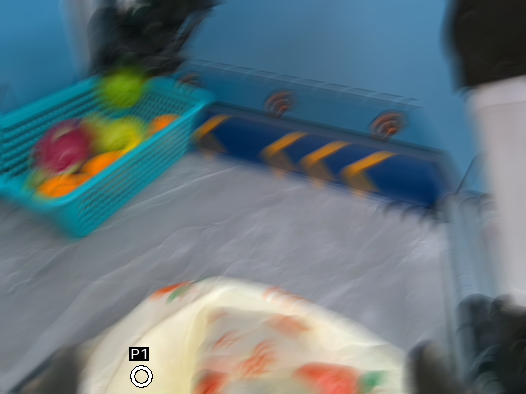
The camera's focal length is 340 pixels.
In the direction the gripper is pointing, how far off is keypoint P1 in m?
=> Roughly 0.080 meters.
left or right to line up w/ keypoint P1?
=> Hmm, left.
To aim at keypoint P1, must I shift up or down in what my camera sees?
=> Down in the wrist-cam view.
